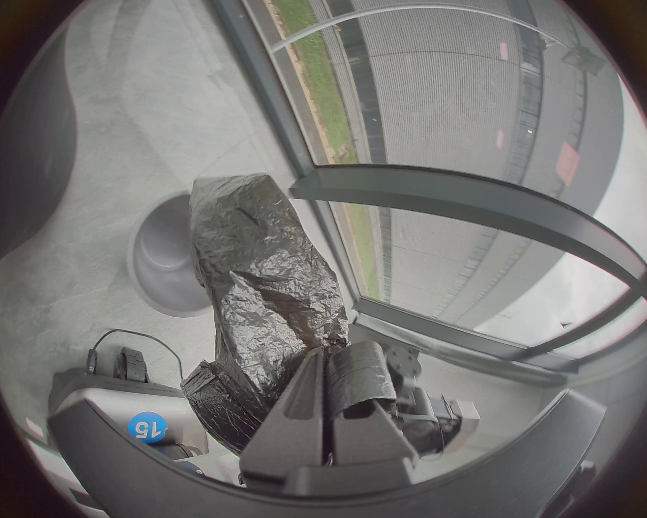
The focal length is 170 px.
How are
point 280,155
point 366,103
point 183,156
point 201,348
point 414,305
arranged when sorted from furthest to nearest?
1. point 414,305
2. point 280,155
3. point 201,348
4. point 366,103
5. point 183,156

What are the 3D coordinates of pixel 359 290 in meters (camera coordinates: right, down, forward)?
(0.377, 0.308, 1.761)

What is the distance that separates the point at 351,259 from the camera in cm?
135.8

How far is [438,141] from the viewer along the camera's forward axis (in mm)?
423

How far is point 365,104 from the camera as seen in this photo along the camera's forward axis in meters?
0.446

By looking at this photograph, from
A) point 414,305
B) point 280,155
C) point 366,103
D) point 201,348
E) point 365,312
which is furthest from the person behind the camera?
point 365,312

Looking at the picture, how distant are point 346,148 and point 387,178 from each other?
0.210 meters

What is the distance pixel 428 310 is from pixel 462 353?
2.202ft

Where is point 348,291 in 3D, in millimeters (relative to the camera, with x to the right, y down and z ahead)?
(252, 308, 1675)

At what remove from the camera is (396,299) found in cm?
154.8

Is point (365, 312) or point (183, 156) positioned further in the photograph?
point (365, 312)

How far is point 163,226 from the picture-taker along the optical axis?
0.355 meters

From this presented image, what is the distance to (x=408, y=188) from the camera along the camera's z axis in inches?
19.61

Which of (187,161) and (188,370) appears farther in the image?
(188,370)

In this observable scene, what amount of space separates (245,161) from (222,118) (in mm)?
160

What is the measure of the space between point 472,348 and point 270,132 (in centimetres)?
219.2

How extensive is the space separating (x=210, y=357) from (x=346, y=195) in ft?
2.697

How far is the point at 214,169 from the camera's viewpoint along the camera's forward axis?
43.8 cm

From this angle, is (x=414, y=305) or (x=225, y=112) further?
(x=414, y=305)

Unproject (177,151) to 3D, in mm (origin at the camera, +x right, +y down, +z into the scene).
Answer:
(-386, -289, 330)

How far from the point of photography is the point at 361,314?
203.5 cm

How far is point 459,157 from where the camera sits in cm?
42.0

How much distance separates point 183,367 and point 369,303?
170.0 cm
